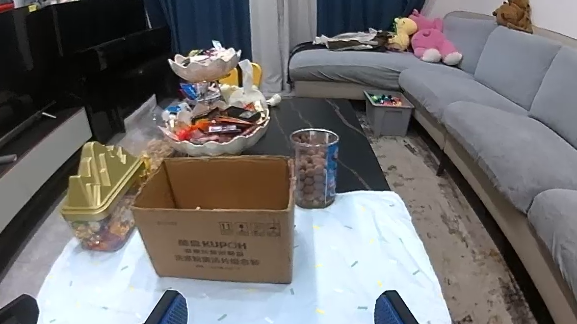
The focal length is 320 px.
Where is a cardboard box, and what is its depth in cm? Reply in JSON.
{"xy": [212, 219], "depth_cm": 41.0}
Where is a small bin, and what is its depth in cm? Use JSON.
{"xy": [388, 109], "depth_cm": 174.1}
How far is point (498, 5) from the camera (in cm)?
159.9
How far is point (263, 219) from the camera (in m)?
0.41
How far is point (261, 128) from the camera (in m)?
0.72
